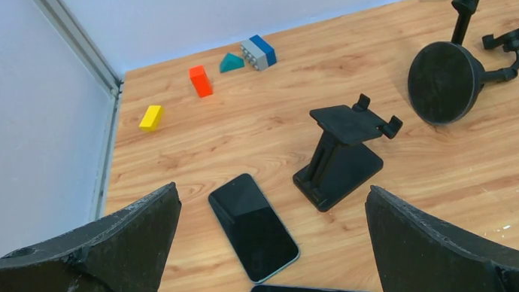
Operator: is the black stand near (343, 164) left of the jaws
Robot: No
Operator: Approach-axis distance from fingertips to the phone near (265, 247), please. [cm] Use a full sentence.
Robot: In the gripper's forward direction, the gap from the tips to the phone near (265, 247) measures 8.3 cm.
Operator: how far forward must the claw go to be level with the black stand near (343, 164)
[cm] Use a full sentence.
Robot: Moving straight along its axis, the tool tip reaches the level of the black stand near (343, 164) after 19.6 cm.
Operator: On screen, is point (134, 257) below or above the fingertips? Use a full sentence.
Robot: In the camera image, point (134, 257) is below the fingertips.
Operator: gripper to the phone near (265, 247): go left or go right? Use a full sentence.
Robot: To center on the phone near (265, 247), the arm must translate left.
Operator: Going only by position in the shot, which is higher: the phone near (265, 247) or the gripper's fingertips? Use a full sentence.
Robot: In the shot, the gripper's fingertips appear higher than the phone near (265, 247).
